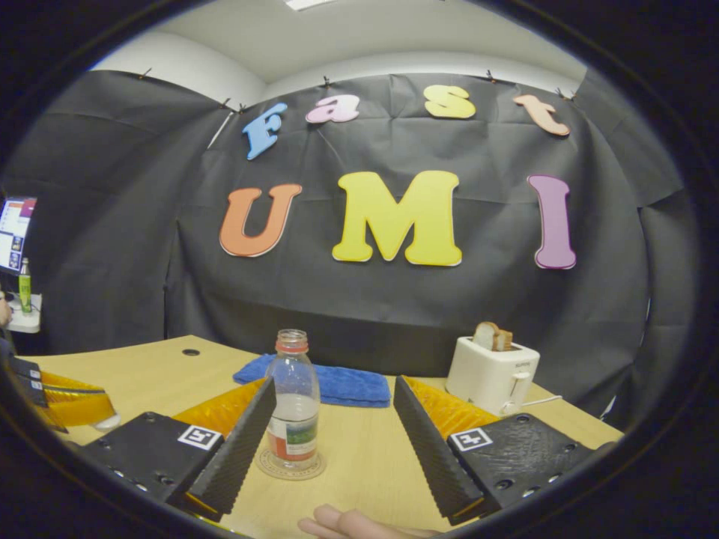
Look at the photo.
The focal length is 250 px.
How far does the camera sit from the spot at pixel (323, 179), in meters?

0.762m.

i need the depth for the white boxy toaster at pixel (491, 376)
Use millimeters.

Close to 344mm.

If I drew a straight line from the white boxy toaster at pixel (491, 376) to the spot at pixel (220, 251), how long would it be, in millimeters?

The distance is about 968mm.

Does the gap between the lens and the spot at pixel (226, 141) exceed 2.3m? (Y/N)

N

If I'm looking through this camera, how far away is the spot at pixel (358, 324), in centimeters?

Roughly 63.9cm.

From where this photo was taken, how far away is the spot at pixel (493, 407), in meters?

0.325m.

